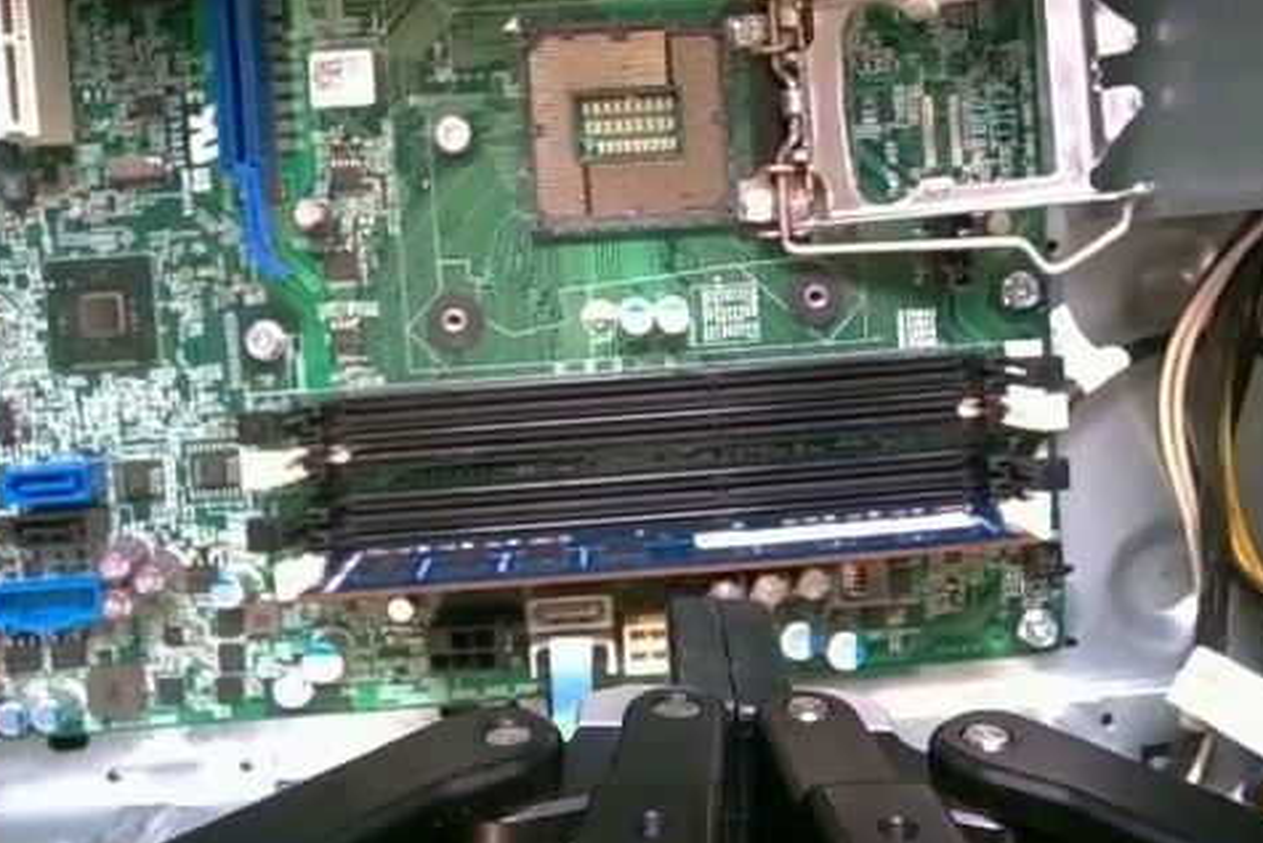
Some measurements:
Turn the image a quarter turn anticlockwise: which of the open CPU socket or the ram is then nearer the right-hand edge?
the ram
Suppose the wrist-camera picture is spun 180 degrees. Of the open CPU socket or the ram, which ends up closer to the image's top?
the ram
